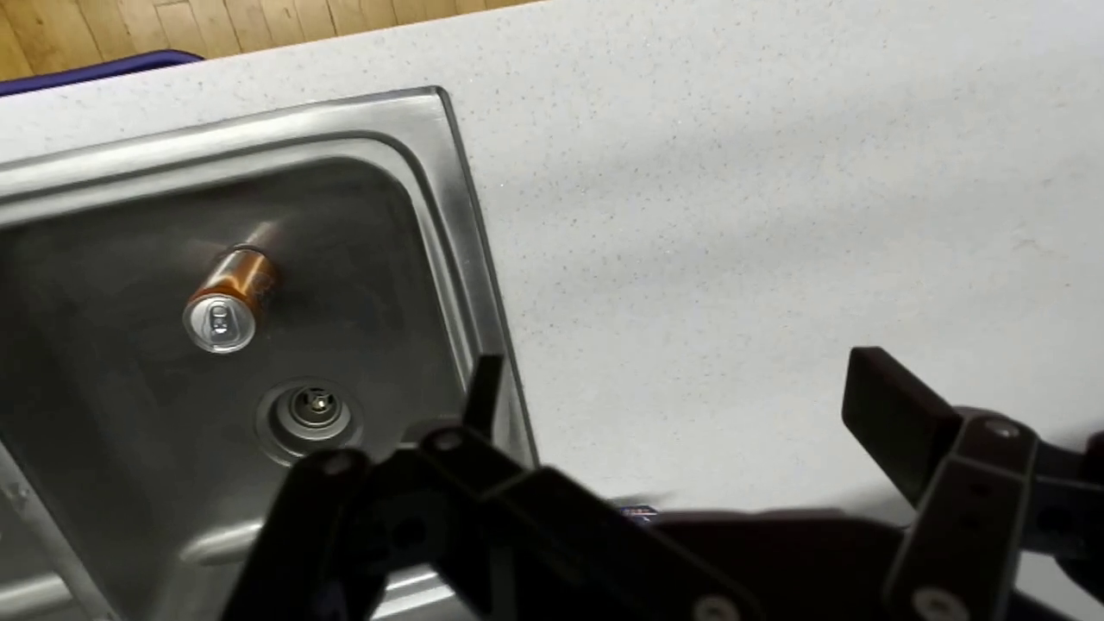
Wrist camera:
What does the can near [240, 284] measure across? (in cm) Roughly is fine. 5
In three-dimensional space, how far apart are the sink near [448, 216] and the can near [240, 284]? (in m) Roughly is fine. 0.20
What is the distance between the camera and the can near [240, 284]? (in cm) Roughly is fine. 55
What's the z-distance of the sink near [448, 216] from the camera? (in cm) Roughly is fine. 50
